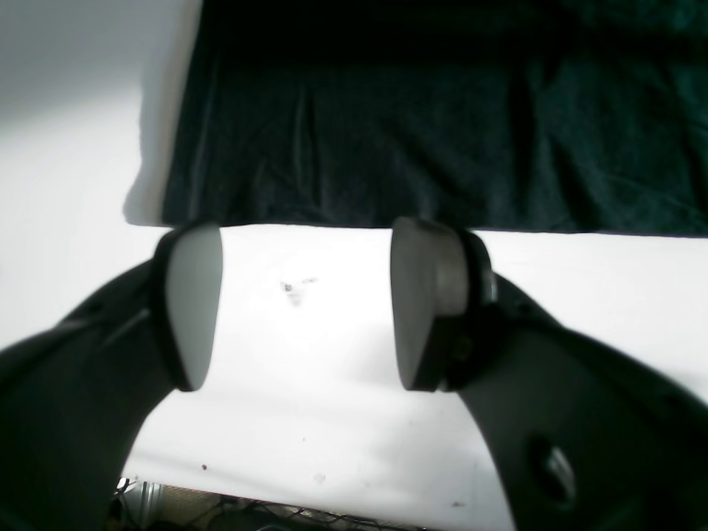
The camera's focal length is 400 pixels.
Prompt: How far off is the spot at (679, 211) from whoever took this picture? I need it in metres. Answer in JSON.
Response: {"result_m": 0.196}

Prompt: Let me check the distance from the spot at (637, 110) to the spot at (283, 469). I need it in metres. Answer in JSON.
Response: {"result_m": 0.243}

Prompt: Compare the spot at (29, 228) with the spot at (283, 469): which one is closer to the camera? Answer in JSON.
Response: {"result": "spot at (283, 469)"}

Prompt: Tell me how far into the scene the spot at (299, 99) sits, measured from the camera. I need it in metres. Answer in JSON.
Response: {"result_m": 0.229}

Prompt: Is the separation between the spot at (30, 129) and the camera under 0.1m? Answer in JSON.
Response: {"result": false}

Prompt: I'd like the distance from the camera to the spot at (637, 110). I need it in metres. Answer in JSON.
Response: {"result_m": 0.210}

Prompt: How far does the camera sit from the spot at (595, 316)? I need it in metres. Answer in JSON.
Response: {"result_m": 0.183}

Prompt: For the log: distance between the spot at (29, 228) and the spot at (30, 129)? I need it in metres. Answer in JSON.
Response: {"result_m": 0.074}

